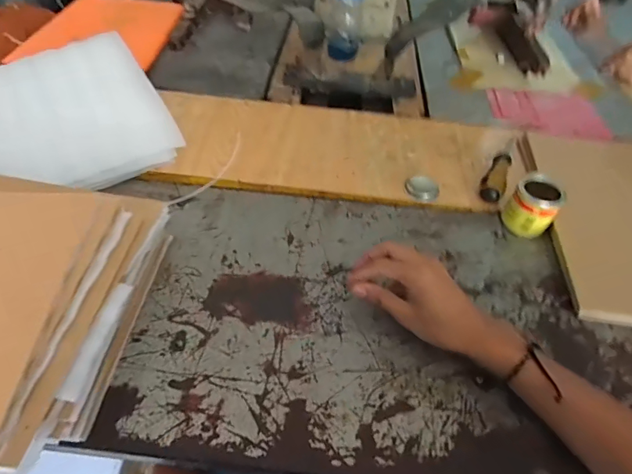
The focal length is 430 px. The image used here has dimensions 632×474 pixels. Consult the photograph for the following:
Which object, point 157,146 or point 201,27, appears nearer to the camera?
point 157,146

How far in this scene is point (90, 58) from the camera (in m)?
0.667

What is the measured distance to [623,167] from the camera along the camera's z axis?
80.0 cm

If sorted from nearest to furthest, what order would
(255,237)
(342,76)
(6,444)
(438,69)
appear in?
(6,444) → (255,237) → (342,76) → (438,69)

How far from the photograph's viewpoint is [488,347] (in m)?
0.388

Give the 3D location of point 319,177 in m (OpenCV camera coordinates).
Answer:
(0.004, -0.085, 0.612)

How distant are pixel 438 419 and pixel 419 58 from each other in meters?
0.746

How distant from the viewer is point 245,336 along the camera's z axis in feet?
1.437

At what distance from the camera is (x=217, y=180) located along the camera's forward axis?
1.899 feet

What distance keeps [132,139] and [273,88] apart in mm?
272

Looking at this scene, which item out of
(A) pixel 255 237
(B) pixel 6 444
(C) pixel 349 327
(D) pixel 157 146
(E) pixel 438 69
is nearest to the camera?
(B) pixel 6 444

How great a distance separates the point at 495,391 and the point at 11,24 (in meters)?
1.288

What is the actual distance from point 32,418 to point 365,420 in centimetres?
26.5

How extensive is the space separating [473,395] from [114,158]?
0.537 m

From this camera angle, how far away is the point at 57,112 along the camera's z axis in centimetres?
60.7

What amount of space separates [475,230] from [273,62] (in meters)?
0.538

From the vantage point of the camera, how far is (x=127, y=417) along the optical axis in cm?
37.5

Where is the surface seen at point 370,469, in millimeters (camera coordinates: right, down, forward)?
(46, 197, 364)

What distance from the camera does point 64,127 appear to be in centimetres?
60.1

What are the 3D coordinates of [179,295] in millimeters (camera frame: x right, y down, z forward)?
(-150, 65, 466)

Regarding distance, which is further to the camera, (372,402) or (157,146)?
(157,146)

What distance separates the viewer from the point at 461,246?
0.546 m

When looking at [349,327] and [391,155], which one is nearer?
[349,327]
